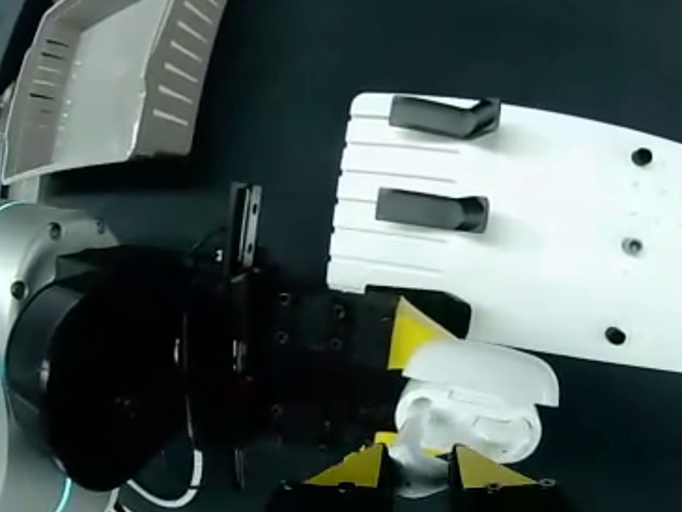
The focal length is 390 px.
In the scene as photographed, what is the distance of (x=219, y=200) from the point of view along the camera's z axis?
322 millimetres

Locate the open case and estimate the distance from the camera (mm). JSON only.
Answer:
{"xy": [469, 400], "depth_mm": 113}

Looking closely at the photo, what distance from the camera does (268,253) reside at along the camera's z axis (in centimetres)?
30.5

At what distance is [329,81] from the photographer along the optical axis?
283mm

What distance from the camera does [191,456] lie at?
0.361 m

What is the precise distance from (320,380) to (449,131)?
16.7 cm

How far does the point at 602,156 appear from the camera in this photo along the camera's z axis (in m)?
0.207

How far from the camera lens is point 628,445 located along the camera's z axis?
0.208 meters

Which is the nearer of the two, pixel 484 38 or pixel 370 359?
pixel 370 359

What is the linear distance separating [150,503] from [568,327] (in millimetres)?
531

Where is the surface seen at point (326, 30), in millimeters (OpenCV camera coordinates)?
(-20, -183, 284)

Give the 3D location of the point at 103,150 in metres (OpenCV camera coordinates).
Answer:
(-0.196, -0.089, 0.272)

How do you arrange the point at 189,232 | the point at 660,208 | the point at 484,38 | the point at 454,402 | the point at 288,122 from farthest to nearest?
the point at 189,232 > the point at 288,122 > the point at 484,38 > the point at 660,208 > the point at 454,402

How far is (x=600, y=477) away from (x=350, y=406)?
0.234 m

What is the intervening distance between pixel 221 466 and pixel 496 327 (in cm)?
29.9

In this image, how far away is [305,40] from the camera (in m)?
0.291

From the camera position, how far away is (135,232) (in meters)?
0.366

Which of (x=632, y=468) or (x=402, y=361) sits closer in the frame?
(x=402, y=361)
